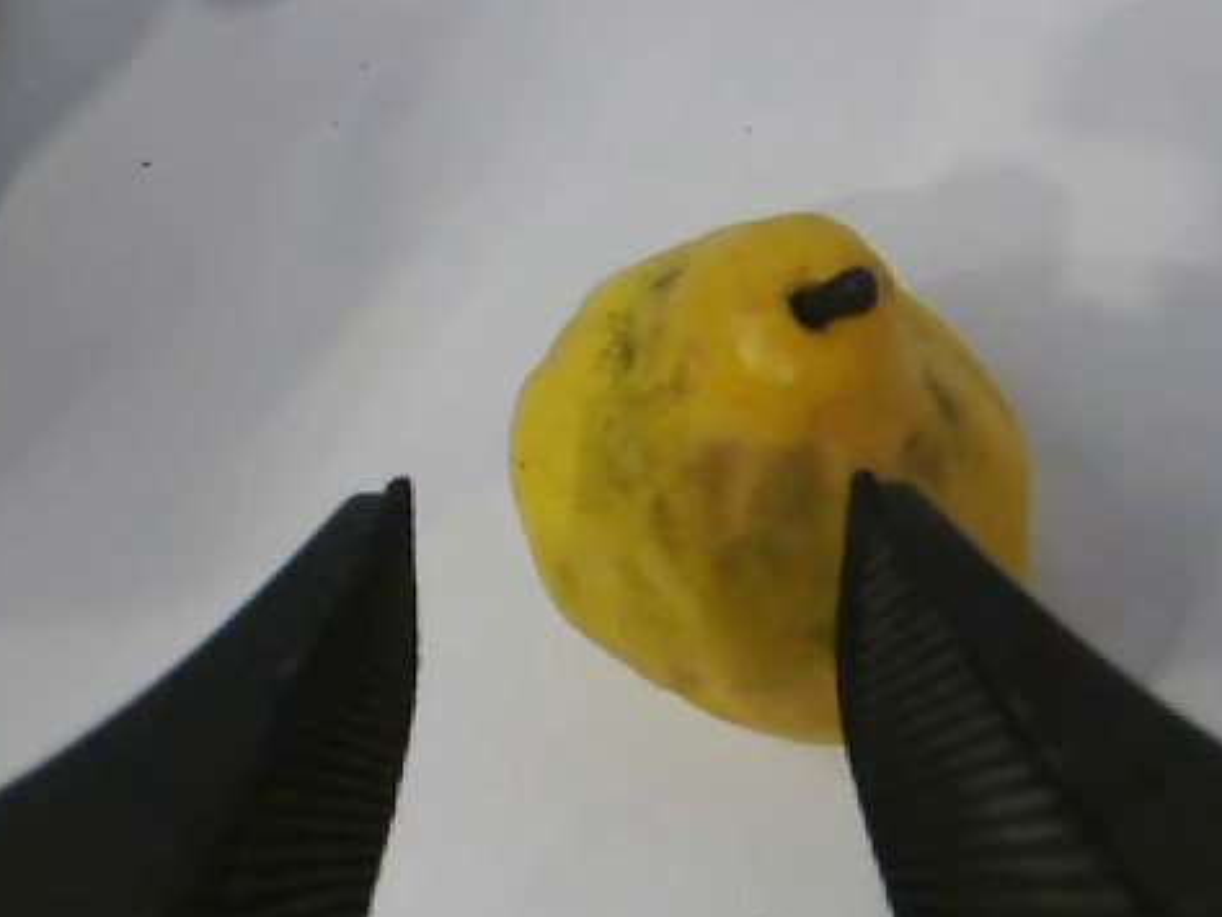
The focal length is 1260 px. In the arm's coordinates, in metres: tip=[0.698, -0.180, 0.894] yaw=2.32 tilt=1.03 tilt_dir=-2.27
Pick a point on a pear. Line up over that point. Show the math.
Pear: pixel (771, 479)
Spot straight below the gripper: (705, 733)
Offset right in the picture ≈ 0.014 m
Offset up in the picture ≈ 0.016 m
Picture right, in the arm's axes = (cos(yaw), sin(yaw)) = (cos(2.32), sin(2.32)) = (-0.681, 0.732)
Picture up, in the arm's axes = (-sin(yaw), cos(yaw)) = (-0.732, -0.681)
Move = offset right * picture right + offset up * picture up = 0.014 * (-0.681, 0.732) + 0.016 * (-0.732, -0.681) = (-0.021, -0.001) m
Goal = tip + move = (0.698, -0.180) + (-0.021, -0.001) = (0.677, -0.181) m
Length of the move = sqrt((-0.021)^2 + (-0.001)^2) = 0.021 m
Lined up already (within 0.02 m)? 0.021 >= 0.02, so no
